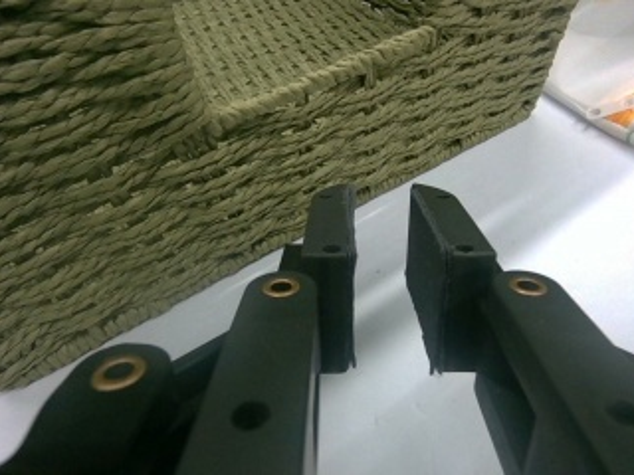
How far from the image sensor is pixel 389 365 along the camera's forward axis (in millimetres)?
144

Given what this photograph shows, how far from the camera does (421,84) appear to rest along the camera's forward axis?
0.514 feet

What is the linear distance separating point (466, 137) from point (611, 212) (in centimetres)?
7.2

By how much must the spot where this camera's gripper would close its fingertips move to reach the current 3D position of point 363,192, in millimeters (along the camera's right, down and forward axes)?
(6, -15, 80)

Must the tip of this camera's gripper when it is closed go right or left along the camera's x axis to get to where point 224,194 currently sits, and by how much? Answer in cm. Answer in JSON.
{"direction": "left", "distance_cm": 4.4}

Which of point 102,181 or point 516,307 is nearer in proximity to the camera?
point 516,307

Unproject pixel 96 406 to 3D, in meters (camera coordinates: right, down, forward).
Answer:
(-0.028, 0.021, 0.056)

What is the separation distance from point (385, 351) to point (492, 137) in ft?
0.428

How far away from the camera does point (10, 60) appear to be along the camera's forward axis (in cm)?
9.0

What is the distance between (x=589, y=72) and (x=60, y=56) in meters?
0.258

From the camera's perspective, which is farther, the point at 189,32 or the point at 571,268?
the point at 189,32

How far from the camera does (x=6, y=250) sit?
119mm

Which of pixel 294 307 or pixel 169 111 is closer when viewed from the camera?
pixel 294 307

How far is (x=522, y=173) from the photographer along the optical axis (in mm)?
197

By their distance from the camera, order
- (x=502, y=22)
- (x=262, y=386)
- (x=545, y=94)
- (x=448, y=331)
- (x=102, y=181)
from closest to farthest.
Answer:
(x=262, y=386) → (x=448, y=331) → (x=102, y=181) → (x=502, y=22) → (x=545, y=94)

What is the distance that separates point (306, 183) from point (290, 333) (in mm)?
99

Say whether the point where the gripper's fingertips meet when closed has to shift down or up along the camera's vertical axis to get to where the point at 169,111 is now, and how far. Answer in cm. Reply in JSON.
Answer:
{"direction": "up", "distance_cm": 2.7}

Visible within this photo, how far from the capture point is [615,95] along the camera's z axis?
0.215 metres

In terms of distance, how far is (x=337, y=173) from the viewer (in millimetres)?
166

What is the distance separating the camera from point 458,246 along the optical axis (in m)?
0.081

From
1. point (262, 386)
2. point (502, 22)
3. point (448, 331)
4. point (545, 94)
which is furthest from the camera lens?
point (545, 94)

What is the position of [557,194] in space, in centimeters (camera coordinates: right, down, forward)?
(11.0, -1.9, 18.6)

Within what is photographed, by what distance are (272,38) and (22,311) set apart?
22.3 centimetres

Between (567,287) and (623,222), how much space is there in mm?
47

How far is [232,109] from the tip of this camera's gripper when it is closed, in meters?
0.051

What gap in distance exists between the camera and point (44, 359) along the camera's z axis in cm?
14.9

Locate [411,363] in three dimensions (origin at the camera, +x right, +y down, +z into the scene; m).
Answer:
(0.032, 0.043, 0.144)
